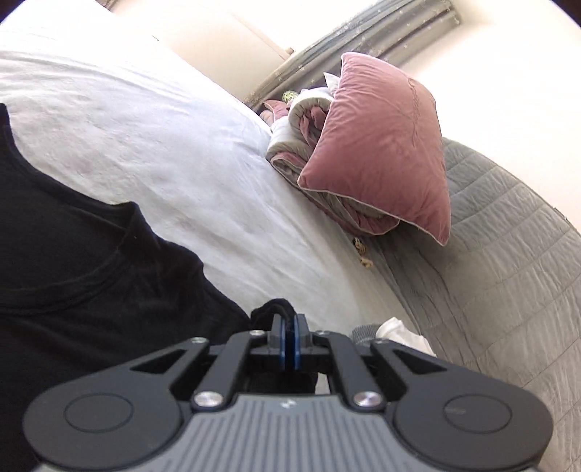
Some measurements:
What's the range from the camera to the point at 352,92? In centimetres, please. 63.5
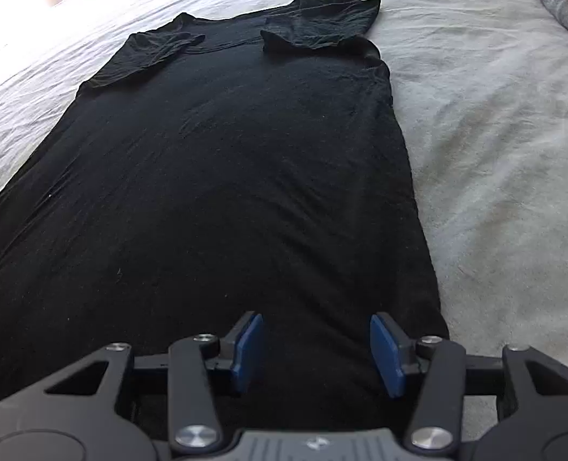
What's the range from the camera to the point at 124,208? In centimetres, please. 25.6
